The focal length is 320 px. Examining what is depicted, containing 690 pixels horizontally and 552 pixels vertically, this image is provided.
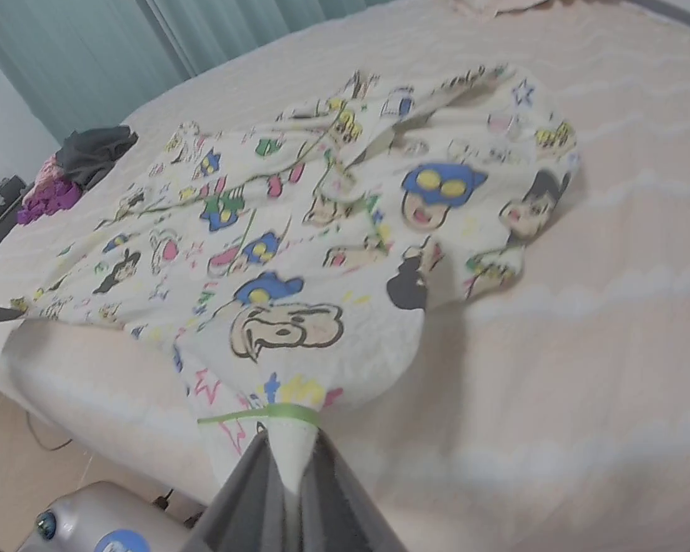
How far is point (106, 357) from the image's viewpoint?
0.738 feet

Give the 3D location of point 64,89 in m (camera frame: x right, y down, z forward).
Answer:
(-1.967, -1.367, 1.551)

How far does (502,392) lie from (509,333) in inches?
1.19

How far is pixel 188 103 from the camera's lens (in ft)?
2.797

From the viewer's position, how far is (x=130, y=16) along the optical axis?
122.9 cm

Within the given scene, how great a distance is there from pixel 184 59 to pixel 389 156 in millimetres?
1856

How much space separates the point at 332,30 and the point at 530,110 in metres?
0.927

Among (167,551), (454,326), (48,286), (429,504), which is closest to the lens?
(429,504)

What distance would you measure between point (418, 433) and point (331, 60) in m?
0.685

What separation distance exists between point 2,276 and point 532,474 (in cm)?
95.2

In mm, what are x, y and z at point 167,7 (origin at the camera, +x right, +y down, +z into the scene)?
(-876, -1436, 1212)

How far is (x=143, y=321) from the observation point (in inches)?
9.16

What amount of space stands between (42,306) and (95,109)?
2337 mm

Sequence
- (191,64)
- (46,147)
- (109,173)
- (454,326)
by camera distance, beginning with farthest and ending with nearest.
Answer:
(46,147) → (191,64) → (109,173) → (454,326)

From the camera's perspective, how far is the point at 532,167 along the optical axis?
0.189 m

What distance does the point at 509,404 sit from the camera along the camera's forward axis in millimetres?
138

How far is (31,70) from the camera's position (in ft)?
4.555

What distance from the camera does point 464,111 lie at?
276 millimetres

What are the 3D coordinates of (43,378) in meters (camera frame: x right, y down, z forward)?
(-0.310, 0.114, 0.240)

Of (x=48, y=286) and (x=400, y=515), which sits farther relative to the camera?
(x=48, y=286)

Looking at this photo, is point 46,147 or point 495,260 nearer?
point 495,260

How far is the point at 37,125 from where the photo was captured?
171.0cm
